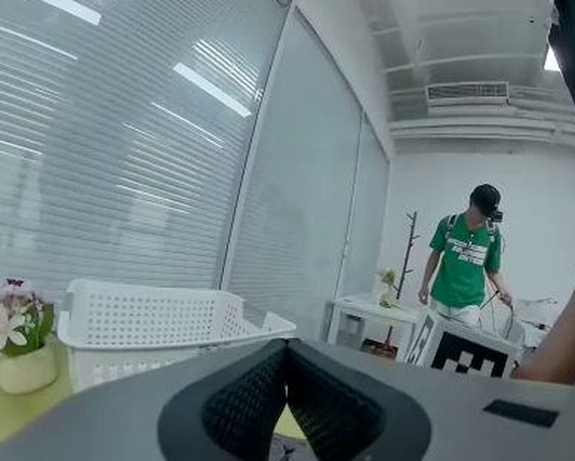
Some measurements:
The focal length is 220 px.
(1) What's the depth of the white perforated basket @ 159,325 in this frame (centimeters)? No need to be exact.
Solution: Somewhere near 42 centimeters.
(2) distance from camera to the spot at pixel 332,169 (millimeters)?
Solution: Around 1389 millimeters.
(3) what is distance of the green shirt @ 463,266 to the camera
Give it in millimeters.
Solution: The depth is 1316 millimeters.
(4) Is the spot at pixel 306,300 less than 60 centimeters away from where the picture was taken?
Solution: no
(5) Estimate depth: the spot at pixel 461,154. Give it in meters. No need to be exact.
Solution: Maybe 2.26 meters.
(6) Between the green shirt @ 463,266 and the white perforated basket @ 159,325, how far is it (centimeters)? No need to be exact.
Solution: The distance is about 174 centimeters.
